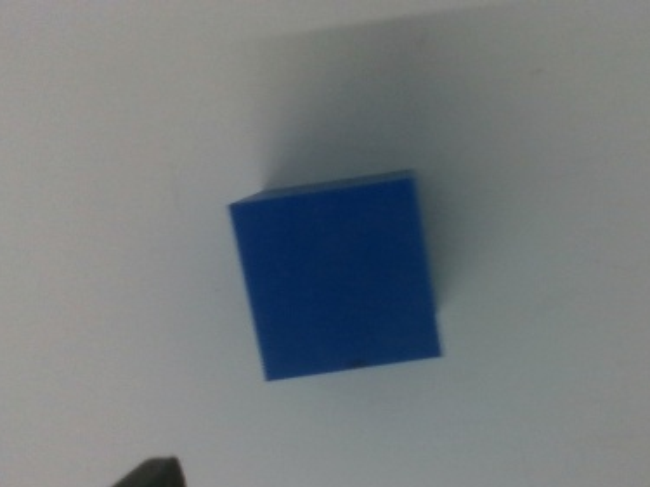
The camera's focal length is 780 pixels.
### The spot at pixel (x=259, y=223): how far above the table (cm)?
5.1 centimetres

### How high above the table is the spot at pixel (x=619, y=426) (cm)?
0.0 centimetres

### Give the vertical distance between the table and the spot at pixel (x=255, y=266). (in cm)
5.2 centimetres

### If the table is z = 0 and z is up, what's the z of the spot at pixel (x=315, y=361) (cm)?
5.3 centimetres

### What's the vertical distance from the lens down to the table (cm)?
25.5 centimetres

